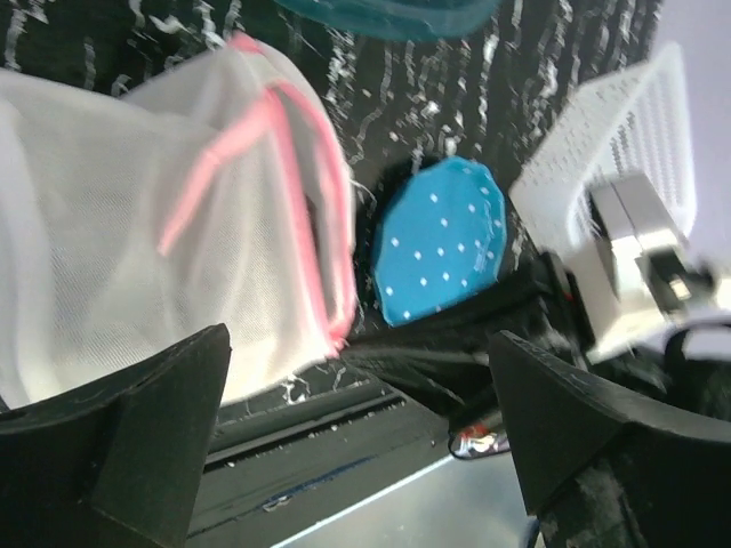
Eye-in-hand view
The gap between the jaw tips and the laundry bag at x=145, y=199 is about 12.9 cm.
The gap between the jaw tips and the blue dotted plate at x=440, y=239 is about 34.5 cm.
